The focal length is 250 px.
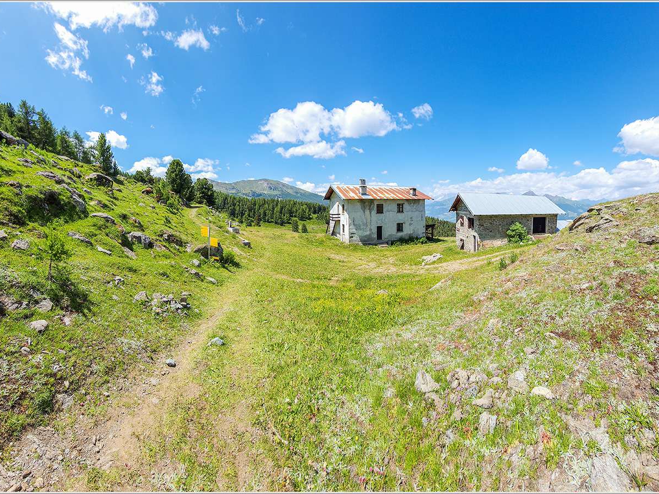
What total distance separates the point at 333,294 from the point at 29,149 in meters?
33.0

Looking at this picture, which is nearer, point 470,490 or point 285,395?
point 470,490

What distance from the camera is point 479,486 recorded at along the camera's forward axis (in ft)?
14.4

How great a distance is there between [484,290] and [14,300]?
1700 cm

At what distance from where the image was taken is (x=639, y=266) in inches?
338

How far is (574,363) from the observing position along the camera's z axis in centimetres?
597

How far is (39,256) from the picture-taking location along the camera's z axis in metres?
9.31

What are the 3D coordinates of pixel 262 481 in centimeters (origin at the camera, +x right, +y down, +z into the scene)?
(-132, 462, 494)

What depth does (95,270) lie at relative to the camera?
1062 cm

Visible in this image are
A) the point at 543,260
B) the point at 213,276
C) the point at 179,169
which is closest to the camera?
the point at 543,260

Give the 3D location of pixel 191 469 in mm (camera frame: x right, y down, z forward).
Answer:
(-2786, 4500, 5036)

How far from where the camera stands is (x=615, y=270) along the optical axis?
29.5ft

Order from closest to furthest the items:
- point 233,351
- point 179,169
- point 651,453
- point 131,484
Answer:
point 651,453
point 131,484
point 233,351
point 179,169

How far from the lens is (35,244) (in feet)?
32.3

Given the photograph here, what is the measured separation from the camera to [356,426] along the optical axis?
593 cm

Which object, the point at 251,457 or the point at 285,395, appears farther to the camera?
the point at 285,395

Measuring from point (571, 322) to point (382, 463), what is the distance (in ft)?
21.9

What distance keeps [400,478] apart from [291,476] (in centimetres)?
214

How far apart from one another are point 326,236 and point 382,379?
37.5 m

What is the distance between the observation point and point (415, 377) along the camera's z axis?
23.1ft

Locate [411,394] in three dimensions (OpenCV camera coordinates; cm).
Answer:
(209, 378, 649)

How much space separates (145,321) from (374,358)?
8662 mm

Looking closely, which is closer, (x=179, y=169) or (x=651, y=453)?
(x=651, y=453)
